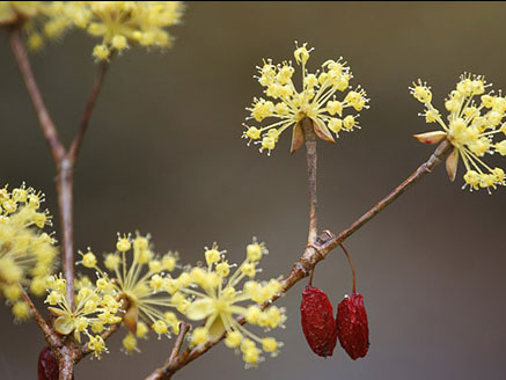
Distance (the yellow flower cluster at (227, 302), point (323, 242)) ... 1 inch.
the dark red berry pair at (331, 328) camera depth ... 8 inches.
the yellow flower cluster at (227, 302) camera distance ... 8 inches.
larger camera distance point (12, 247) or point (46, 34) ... Point (46, 34).
